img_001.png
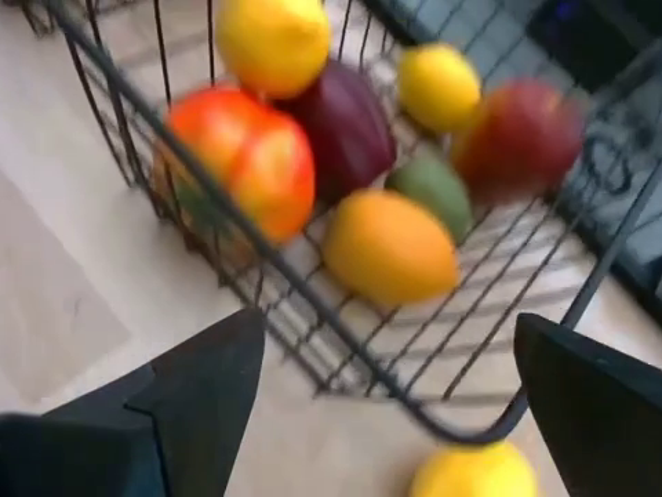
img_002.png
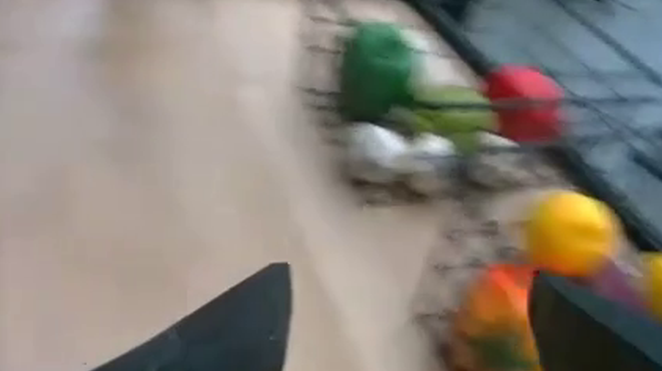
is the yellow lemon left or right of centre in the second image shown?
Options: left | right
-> right
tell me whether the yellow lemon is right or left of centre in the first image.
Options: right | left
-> right
